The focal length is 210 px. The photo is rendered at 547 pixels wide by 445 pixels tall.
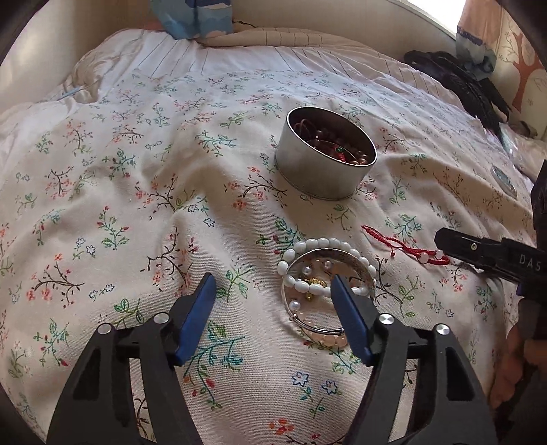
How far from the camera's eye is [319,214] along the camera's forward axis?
0.184 m

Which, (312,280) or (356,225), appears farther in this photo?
(356,225)

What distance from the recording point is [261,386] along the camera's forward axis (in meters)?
0.082

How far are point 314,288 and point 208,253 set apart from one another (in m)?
0.074

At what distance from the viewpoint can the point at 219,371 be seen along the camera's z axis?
0.274ft

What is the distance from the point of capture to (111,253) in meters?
0.143

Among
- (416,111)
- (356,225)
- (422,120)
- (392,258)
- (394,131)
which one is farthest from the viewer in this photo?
(416,111)

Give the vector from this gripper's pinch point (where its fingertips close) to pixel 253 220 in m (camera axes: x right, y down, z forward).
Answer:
(-0.013, -0.037, 0.029)

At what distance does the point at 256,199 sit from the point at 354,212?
0.097 metres

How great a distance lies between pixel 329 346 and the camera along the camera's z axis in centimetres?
11.4

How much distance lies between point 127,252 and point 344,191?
205mm

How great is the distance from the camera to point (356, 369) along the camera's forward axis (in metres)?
0.103

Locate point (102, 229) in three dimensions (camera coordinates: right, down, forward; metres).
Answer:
(-0.160, 0.006, 0.153)

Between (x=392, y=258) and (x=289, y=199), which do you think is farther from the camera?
(x=289, y=199)

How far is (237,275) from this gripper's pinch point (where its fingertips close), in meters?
0.023

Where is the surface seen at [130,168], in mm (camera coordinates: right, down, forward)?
(-160, -62, 194)

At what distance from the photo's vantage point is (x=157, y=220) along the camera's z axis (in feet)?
0.572

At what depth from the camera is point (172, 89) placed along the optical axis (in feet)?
0.984

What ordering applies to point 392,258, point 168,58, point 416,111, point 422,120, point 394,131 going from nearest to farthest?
1. point 392,258
2. point 394,131
3. point 422,120
4. point 416,111
5. point 168,58

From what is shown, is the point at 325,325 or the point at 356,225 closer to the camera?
the point at 325,325

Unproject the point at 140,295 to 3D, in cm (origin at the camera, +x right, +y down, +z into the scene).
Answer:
(-8.6, 4.7, 11.3)

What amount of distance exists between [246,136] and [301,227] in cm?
12.1

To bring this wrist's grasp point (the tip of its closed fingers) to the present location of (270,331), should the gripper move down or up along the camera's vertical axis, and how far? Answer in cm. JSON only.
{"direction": "down", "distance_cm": 2.7}

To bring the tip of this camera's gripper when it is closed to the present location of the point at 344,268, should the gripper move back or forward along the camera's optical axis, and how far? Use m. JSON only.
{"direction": "forward", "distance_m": 0.020}

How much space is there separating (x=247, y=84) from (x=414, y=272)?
1.315ft

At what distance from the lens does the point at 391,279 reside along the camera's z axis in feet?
0.479

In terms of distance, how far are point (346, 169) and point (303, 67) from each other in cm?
48.2
